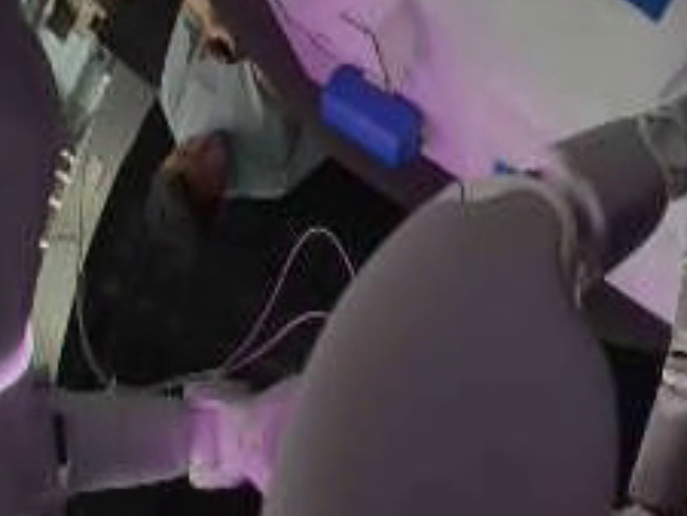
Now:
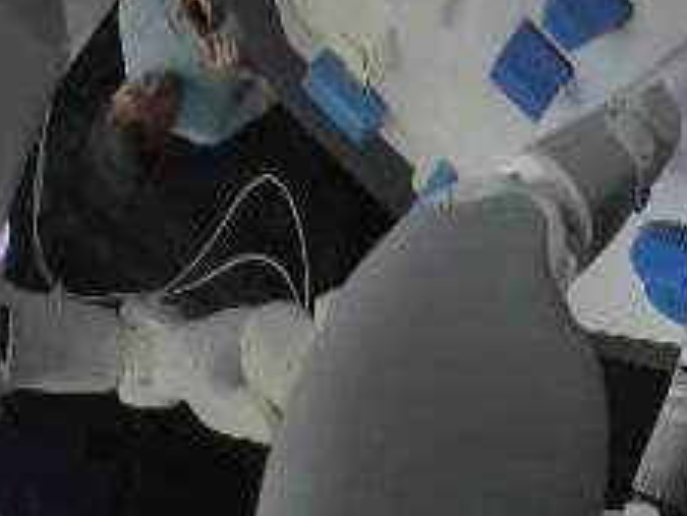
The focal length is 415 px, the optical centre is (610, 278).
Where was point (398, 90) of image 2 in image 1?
[434, 90]
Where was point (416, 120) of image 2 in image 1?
[464, 125]
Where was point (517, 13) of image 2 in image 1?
out of view
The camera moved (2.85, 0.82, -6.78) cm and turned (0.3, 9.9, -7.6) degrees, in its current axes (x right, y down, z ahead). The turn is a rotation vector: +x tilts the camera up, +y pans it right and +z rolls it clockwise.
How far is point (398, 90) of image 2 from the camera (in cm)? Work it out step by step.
In image 1: (434, 90)
Lens distortion: too large to triangulate
Estimated depth: about 24.0 cm
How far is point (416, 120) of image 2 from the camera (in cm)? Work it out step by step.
In image 1: (464, 125)
Lens distortion: too large to triangulate
Estimated depth: about 26.1 cm
